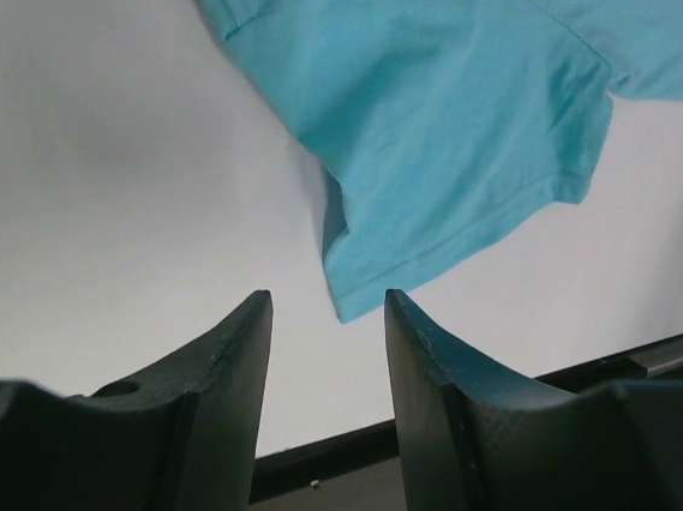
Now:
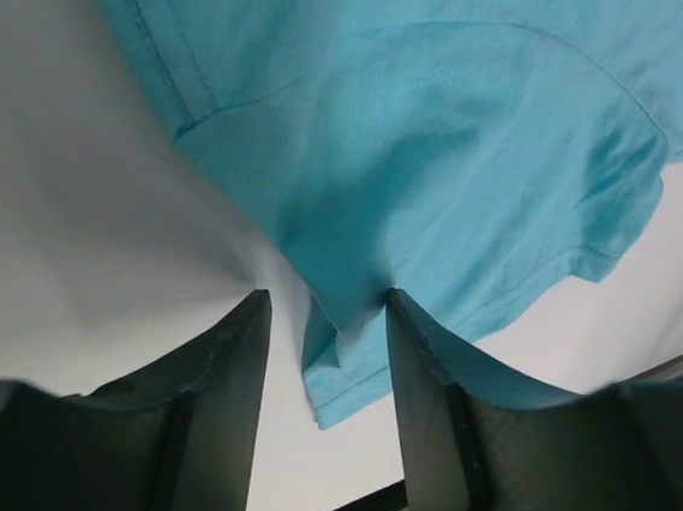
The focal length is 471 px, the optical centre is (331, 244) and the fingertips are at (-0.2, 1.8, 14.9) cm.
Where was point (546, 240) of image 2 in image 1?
[525, 162]
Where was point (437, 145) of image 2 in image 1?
[413, 64]
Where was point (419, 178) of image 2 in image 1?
[401, 90]
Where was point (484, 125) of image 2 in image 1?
[447, 50]
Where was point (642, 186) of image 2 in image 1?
[594, 104]
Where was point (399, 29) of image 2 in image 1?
out of view
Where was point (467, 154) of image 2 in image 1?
[439, 73]
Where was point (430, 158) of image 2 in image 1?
[408, 75]
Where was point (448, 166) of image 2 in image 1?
[424, 82]
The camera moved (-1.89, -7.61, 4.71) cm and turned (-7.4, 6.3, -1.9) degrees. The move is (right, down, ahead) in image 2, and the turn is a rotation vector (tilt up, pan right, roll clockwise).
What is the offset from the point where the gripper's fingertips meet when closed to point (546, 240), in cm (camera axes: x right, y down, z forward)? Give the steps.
In image 1: (525, 162)
Lens distortion: small
Without the rotation = (525, 162) rotated by (7.4, -6.3, 1.9) degrees = (475, 108)
Parallax in y = 108 - 240 = -132 px
Pixels from centre = 108 - 244 = -136 px
Depth = (focal length * move down - pixels from centre * move ahead) / parallax = (471 * (-7.61) - (-136) * 4.71) / (-132) = (-3584.31 - (-640.56)) / (-132) = -2943.75 / (-132) = 22.3 cm
Right of the camera = (x - centre x) * depth / focal length = (546 - 331) * 22.3 / 471 = 10.2 cm
Down from the camera = (y - centre y) * depth / focal length = (240 - 244) * 22.3 / 471 = -0.2 cm
From the fingertips = (right, down, depth) - fingertips = (10.2, -0.2, 22.3) - (-0.2, 1.8, 14.9) = (10.4, -2.0, 7.4) cm
Would closing now pinch that exact spot? no
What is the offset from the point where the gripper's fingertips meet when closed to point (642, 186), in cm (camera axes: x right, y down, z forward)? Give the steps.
In image 1: (594, 104)
Lens distortion: small
Without the rotation = (594, 104) rotated by (7.4, -6.3, 1.9) degrees = (545, 53)
Parallax in y = 53 - 186 = -133 px
Pixels from centre = 53 - 244 = -191 px
Depth = (focal length * move down - pixels from centre * move ahead) / parallax = (471 * (-7.61) - (-191) * 4.71) / (-133) = (-3584.31 - (-899.61)) / (-133) = -2684.7 / (-133) = 20.2 cm
Right of the camera ≈ 13.5 cm
Down from the camera ≈ -2.5 cm
From the fingertips = (right, down, depth) - fingertips = (13.5, -2.5, 20.2) - (-0.2, 1.8, 14.9) = (13.7, -4.3, 5.3) cm
Would closing now pinch that exact spot? no
